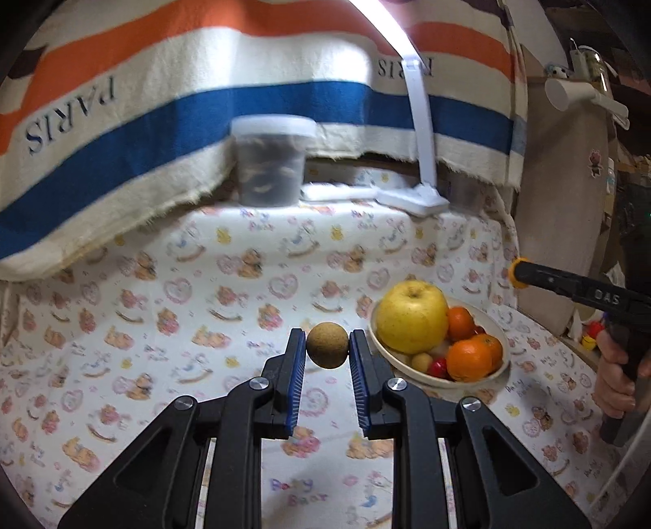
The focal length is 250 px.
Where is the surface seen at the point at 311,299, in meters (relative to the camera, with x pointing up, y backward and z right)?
(-0.036, -0.321, -0.016)

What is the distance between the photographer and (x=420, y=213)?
0.316 m

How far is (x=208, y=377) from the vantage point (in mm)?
218

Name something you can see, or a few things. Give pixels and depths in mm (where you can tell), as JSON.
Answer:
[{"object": "clear plastic tub", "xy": [270, 162]}, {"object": "pale cloth", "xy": [171, 309], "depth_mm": 262}, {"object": "white desk lamp", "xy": [423, 154], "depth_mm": 343}, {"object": "cream towel", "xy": [162, 81]}]

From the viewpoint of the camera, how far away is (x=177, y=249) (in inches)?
9.52

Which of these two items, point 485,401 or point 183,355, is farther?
point 183,355

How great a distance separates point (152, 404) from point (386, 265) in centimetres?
33.1

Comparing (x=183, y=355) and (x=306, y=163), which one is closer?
(x=183, y=355)

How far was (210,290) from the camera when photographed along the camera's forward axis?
276 millimetres

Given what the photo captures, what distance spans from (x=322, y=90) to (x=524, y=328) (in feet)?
1.634

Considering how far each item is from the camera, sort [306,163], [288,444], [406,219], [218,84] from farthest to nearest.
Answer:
[306,163], [406,219], [218,84], [288,444]

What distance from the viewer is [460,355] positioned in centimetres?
19.1

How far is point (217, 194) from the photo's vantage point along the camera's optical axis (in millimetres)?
298

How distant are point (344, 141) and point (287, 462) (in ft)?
1.166

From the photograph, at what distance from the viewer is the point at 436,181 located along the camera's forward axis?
14.72 inches

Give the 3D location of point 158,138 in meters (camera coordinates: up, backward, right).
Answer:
(0.126, -0.173, -0.156)

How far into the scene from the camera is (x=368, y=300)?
34.8cm

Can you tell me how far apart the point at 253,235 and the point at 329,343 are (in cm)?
18.4
